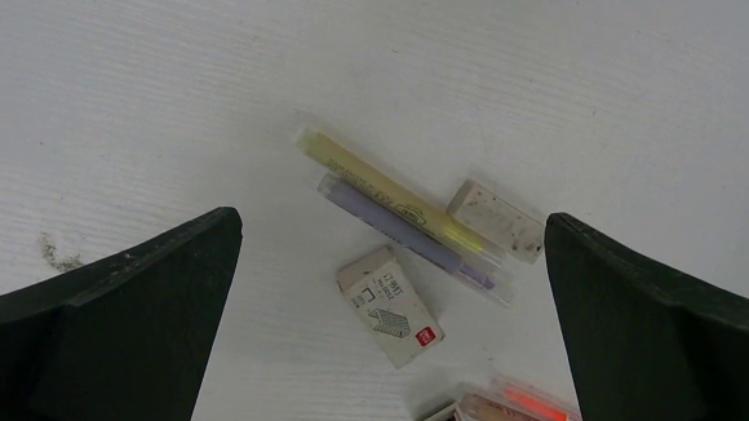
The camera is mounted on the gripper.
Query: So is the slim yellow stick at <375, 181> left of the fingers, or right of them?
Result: The slim yellow stick at <375, 181> is positioned to the gripper's left.
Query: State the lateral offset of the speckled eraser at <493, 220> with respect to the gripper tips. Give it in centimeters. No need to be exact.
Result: Seen from the wrist camera, the speckled eraser at <493, 220> is offset from the fingertips by 5 cm to the right.
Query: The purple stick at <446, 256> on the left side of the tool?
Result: Nope
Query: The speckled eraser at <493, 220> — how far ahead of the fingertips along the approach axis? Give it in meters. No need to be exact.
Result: Along the gripper's pointing direction, the speckled eraser at <493, 220> lies ahead of the fingertips by 0.05 m.
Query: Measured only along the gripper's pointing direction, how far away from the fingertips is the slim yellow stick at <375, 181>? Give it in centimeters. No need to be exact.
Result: Ignoring sideways offset, the slim yellow stick at <375, 181> is ahead of the fingertips along the gripper's axis by 6 cm.
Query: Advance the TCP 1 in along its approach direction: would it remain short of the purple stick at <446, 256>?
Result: Yep
